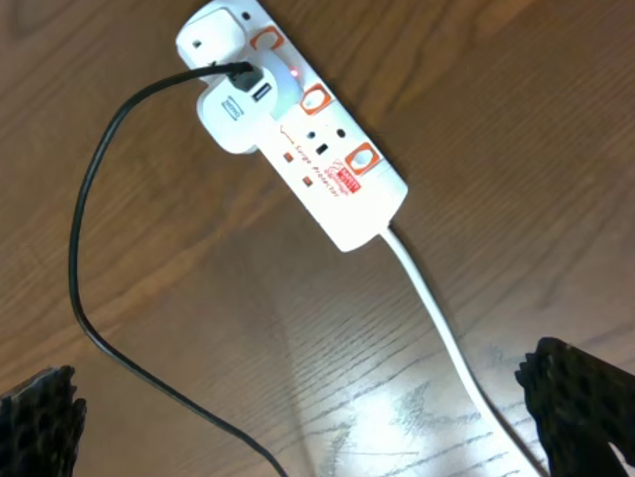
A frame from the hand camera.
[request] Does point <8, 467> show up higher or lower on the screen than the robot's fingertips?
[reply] Point <8, 467> is lower in the shot.
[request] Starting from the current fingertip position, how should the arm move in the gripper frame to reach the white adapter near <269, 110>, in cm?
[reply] Expressed in the hand's own frame, the displacement to the white adapter near <269, 110> is 1.0 centimeters to the left, 1.7 centimeters up and 23.0 centimeters forward.
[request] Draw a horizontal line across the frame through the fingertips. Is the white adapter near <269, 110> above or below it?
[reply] The white adapter near <269, 110> appears above the fingertips in the frame.
